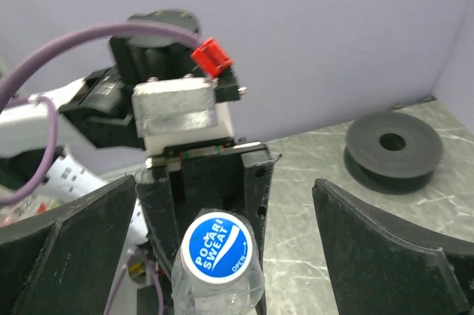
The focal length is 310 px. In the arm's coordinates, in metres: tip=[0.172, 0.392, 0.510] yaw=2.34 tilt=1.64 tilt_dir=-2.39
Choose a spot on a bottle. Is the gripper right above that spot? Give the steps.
Bottle: at (217, 278)
Spot straight below the gripper: below the picture
Gap right in the picture ≈ -0.001 m
Gap up in the picture ≈ -0.047 m (as if seen from straight overhead; perspective puts the point's pixel above the landing spot)
Picture right, in the arm's axes = (cos(yaw), sin(yaw)) = (cos(2.34), sin(2.34)) = (-0.696, 0.718)
Picture up, in the arm's axes = (-sin(yaw), cos(yaw)) = (-0.718, -0.696)
Move = gap right · picture right + gap up · picture up = -0.001 · (-0.696, 0.718) + (-0.047) · (-0.718, -0.696) = (0.034, 0.032) m
Target = tip + move = (0.172, 0.392) + (0.034, 0.032) = (0.206, 0.424) m
Distance to move = √(0.034² + 0.032²) = 0.047 m
Lined up (within 0.02 m)? 0.047 ≥ 0.02, so no
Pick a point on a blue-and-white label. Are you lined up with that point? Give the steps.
Blue-and-white label: at (219, 248)
Spot straight below the gripper: below the picture
Gap right in the picture ≈ 0.001 m
Gap up in the picture ≈ -0.035 m (as if seen from straight overhead; perspective puts the point's pixel above the landing spot)
Picture right, in the arm's axes = (cos(yaw), sin(yaw)) = (cos(2.34), sin(2.34)) = (-0.696, 0.718)
Picture up, in the arm's axes = (-sin(yaw), cos(yaw)) = (-0.718, -0.696)
Move = gap right · picture right + gap up · picture up = 0.001 · (-0.696, 0.718) + (-0.035) · (-0.718, -0.696) = (0.024, 0.025) m
Target = tip + move = (0.172, 0.392) + (0.024, 0.025) = (0.196, 0.417) m
Distance to move = √(0.024² + 0.025²) = 0.035 m
Lined up (within 0.02 m)? 0.035 ≥ 0.02, so no
